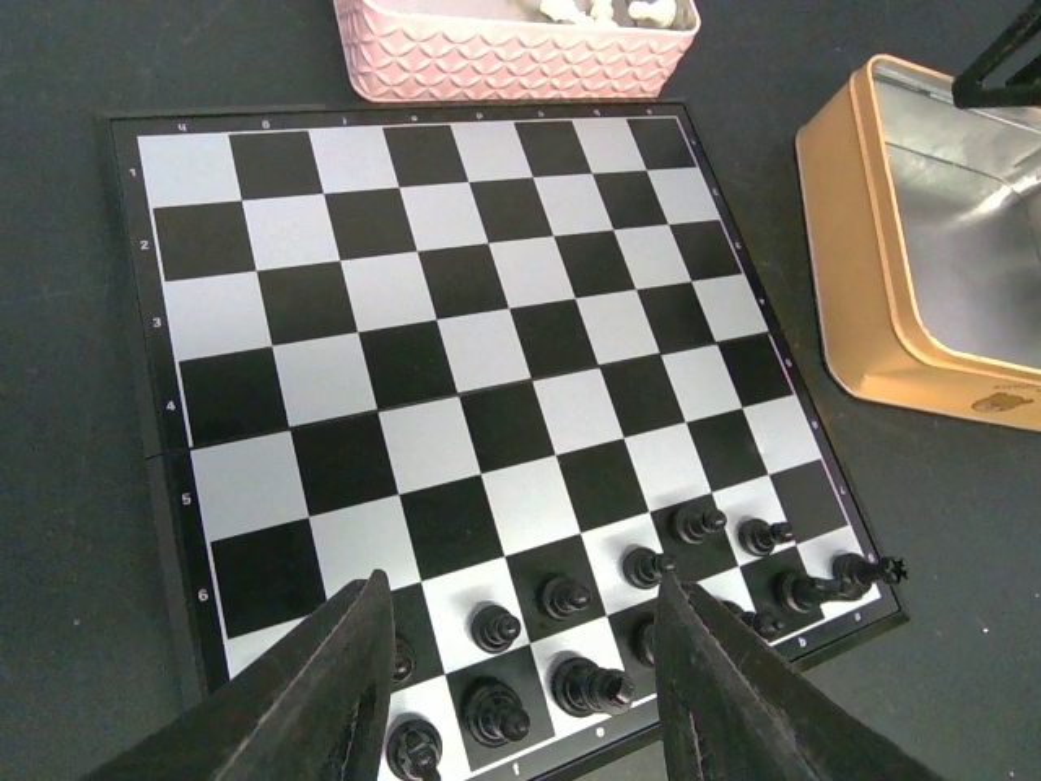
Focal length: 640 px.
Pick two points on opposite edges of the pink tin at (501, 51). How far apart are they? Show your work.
Actual size ≈ 16.8 cm
Opposite edges: (345, 51), (685, 51)
Size in pixels = 685 - 345 = 340 px
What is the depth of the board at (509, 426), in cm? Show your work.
Actual size ≈ 27.4 cm
Opposite edges: (149, 467), (805, 394)
Size in pixels = √((805 - 149)² + (467 - 394)²) = 660 px
Distance = focal length · actual size / size in pixels = 640 · 27.4 / 660 = 26.6 cm
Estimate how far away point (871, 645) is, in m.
0.284
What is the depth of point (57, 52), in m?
0.264
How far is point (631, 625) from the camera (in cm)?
23.8
